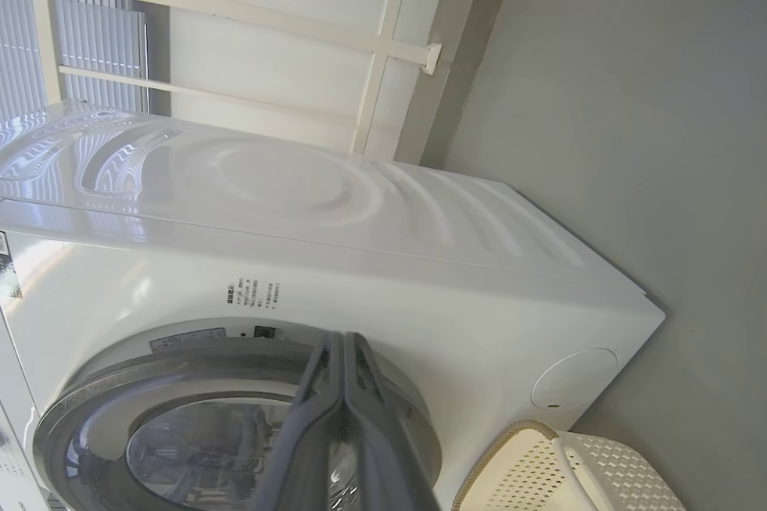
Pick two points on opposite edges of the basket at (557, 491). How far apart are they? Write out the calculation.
Real size ≈ 24.1 cm
Edges: (459, 491), (672, 491)
Size in pixels = 672 − 459 = 213 px
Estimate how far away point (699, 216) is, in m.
0.390
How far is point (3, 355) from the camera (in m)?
0.359
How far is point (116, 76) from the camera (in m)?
0.914
